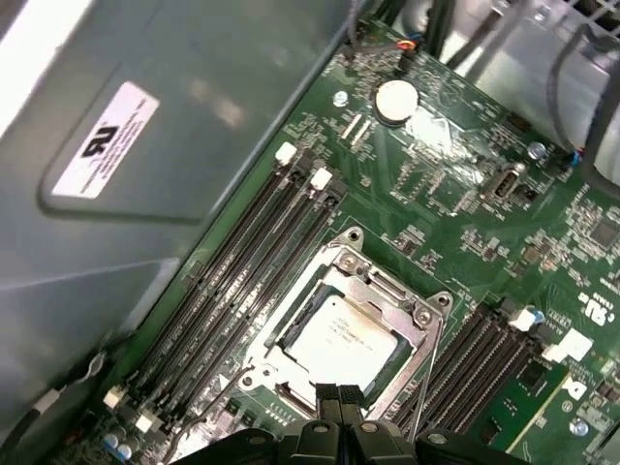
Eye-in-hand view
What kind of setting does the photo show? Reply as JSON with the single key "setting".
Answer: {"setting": "inside of an open computer case"}
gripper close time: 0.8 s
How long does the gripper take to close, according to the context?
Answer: The gripper close time is given as 0.8 s.
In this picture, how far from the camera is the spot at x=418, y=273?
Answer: 19 centimeters.
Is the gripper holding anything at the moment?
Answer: No, the gripper's jaws look closed and don't appear to be holding anything.
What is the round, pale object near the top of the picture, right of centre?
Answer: It is a coin-cell battery.
